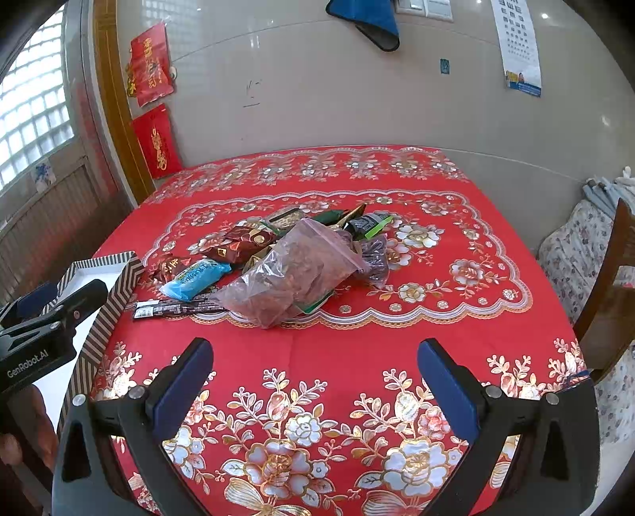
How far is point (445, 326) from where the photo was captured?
208 mm

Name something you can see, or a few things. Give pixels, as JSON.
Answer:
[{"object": "clear bag", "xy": [294, 274]}]

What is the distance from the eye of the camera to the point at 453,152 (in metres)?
0.599

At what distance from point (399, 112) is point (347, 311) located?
0.606 m

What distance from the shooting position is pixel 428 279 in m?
0.252

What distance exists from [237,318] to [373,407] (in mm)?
159

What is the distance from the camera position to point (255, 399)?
0.179 m

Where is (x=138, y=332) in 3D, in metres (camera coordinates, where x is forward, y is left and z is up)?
(0.233, 0.214, -0.079)

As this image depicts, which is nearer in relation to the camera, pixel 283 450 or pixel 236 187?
pixel 283 450

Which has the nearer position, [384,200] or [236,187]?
[384,200]

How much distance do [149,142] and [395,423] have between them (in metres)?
0.976

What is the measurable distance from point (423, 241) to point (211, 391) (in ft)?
0.985

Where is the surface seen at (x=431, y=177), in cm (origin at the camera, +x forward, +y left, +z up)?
(44.1, -24.0, 18.7)

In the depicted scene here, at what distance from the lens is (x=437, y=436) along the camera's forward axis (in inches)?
5.37

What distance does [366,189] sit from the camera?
0.418 metres

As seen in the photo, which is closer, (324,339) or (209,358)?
(209,358)

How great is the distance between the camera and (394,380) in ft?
0.588

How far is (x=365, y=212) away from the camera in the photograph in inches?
14.33
